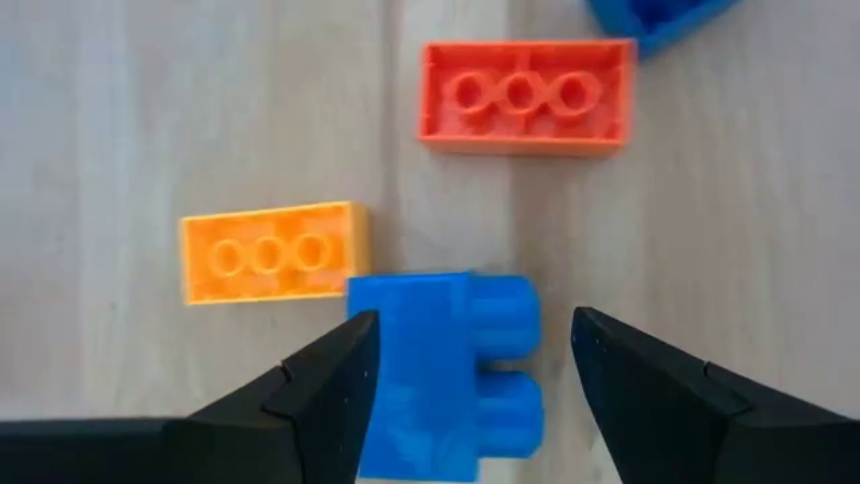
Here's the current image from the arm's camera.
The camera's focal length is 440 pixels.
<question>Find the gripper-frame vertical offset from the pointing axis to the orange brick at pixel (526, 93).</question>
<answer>The up/down move of the end effector in its own frame that lines it up with the orange brick at pixel (526, 93) is 5.4 cm up.</answer>
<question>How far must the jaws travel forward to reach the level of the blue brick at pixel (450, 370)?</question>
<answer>Around 1.3 cm forward.</answer>
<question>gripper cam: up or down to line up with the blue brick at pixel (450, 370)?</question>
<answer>Down in the wrist-cam view.</answer>
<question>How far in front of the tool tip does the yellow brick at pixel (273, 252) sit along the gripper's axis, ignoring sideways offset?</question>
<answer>Close to 4.7 cm.</answer>
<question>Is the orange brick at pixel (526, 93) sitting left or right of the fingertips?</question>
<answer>My answer: right.</answer>
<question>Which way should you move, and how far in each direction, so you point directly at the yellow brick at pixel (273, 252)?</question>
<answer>6.7 cm to the left and 0.1 cm up to line up with the yellow brick at pixel (273, 252).</answer>
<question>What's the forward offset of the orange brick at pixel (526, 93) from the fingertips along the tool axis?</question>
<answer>It's 4.8 cm.</answer>
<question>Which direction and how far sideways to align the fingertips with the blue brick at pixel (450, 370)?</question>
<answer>Probably 0.5 cm to the left.</answer>
